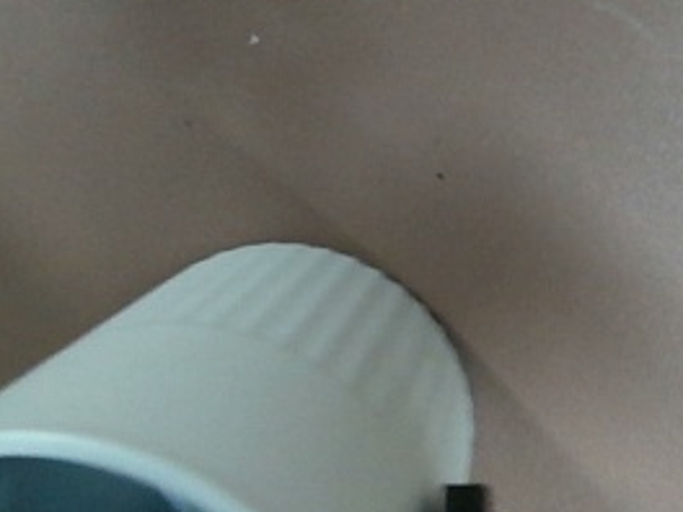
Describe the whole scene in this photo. A white cup with a ribbed band near its far end extends in from the lower left, with part of its dark bluish interior showing. Behind it is a plain brownish surface with a few tiny specks. A small part of something black shows at the bottom edge.
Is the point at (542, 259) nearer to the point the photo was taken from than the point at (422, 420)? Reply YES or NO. NO.
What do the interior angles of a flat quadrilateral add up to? They add up to 360 degrees.
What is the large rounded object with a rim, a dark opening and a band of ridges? A cup
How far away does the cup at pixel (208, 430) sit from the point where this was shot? Its depth is about 4.9 inches.
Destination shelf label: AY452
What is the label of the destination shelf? AY452
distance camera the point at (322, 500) About 4.9 inches from the camera.
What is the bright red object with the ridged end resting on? It's white, not red; it's on a brownish surface.
